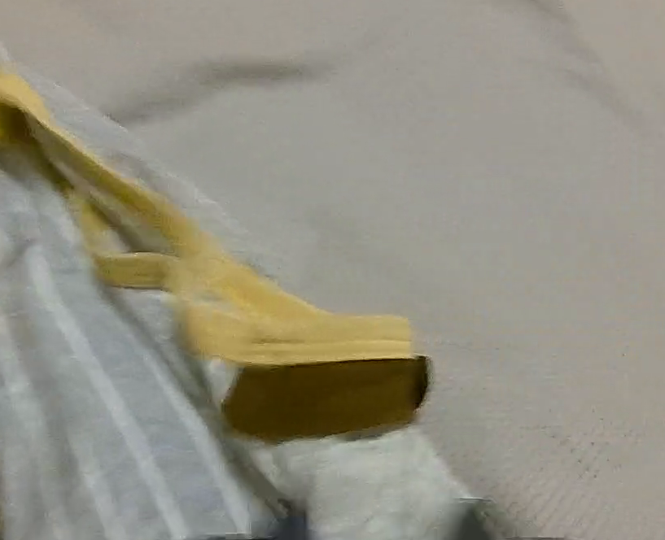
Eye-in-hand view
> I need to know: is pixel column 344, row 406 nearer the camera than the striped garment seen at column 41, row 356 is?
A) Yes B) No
A
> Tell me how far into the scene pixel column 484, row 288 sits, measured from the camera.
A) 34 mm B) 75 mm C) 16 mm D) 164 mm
D
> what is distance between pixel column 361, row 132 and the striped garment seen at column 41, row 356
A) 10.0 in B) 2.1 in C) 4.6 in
C
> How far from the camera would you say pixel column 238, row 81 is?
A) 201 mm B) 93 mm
A
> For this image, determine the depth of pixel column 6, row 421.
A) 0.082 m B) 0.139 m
B
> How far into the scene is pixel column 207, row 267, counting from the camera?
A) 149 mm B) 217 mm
A
